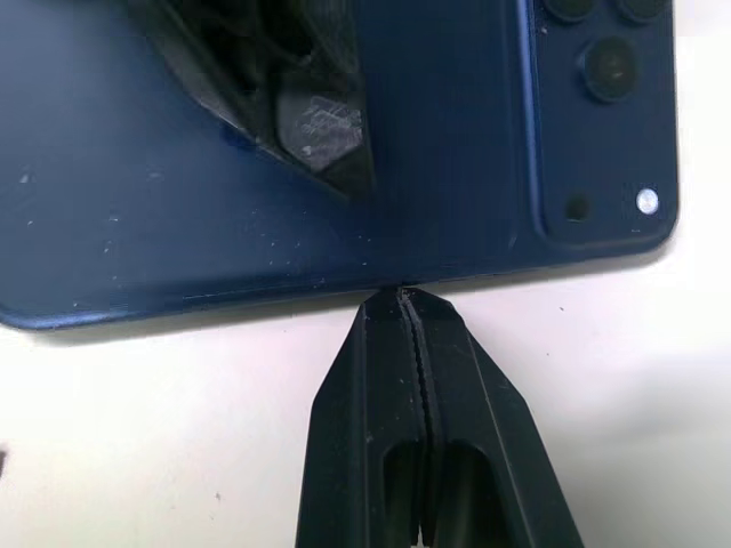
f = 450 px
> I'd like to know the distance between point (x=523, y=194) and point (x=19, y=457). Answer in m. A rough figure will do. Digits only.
0.12
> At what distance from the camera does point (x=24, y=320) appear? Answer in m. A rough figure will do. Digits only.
0.09
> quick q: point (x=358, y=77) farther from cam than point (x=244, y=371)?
no
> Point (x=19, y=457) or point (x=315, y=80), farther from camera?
point (x=19, y=457)
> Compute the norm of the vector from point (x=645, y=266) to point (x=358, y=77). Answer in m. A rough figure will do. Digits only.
0.10
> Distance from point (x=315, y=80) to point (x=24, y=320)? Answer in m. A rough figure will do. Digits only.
0.07
